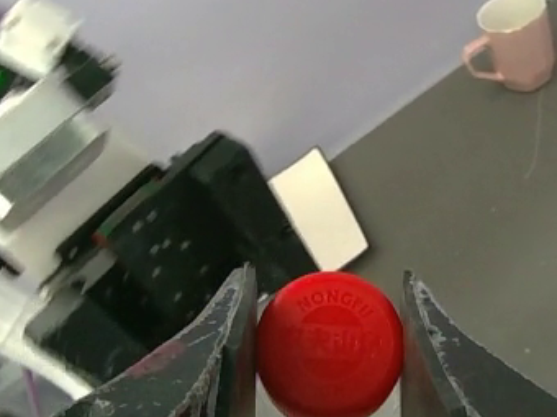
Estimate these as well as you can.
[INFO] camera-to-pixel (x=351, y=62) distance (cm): 90
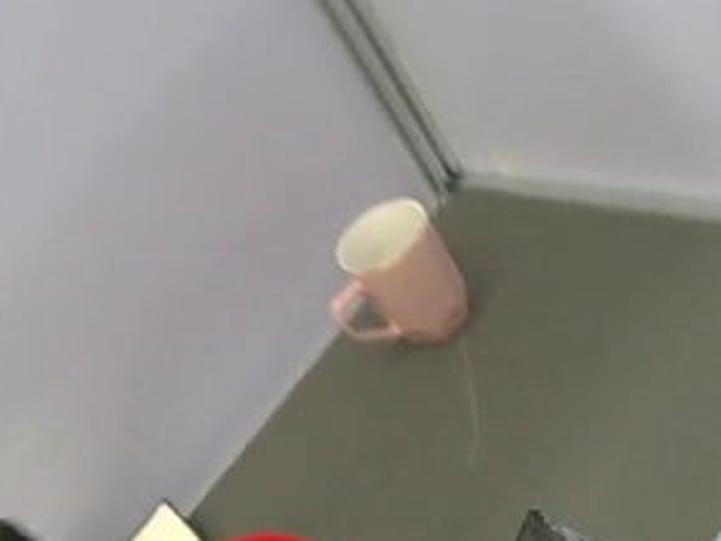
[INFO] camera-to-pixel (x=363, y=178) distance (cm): 105
